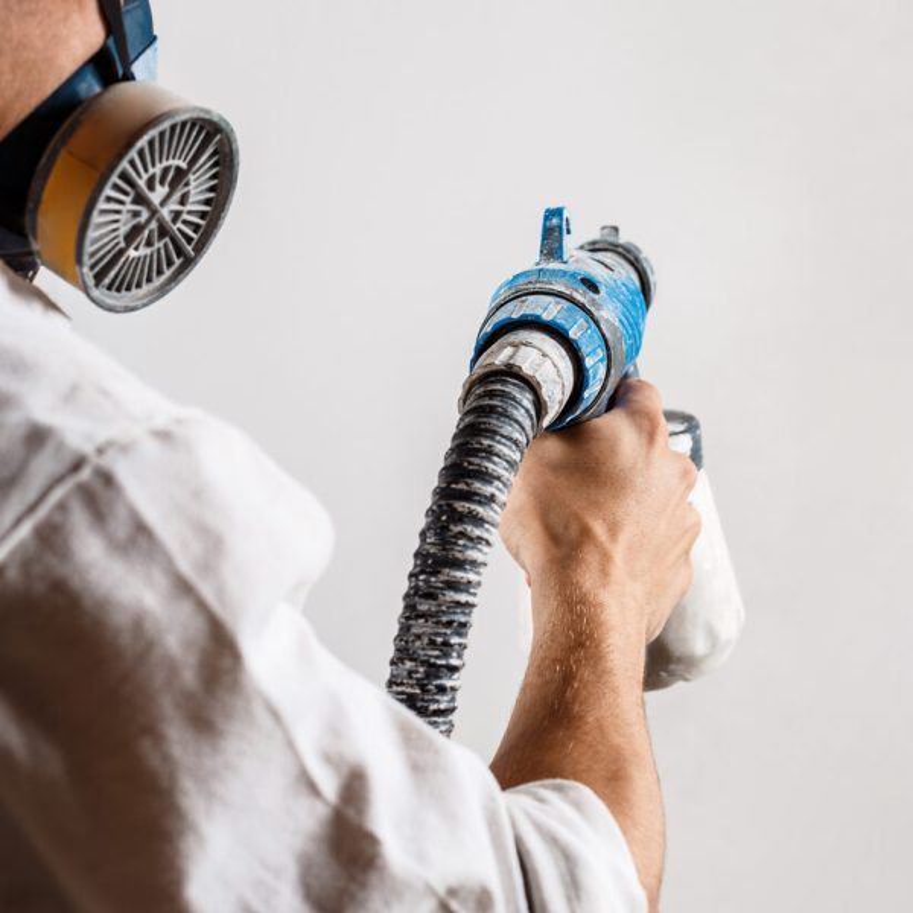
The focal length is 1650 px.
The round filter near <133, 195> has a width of 9.6 cm.
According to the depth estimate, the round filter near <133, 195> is 75.6 cm from the camera.
